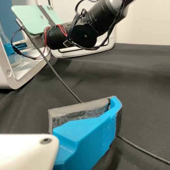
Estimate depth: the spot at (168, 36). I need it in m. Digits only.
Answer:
0.637
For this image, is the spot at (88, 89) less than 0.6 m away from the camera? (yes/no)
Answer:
Yes
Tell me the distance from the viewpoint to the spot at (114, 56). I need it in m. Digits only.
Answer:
0.586
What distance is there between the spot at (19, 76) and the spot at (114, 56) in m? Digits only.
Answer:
0.334
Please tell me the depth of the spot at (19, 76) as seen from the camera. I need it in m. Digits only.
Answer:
0.433
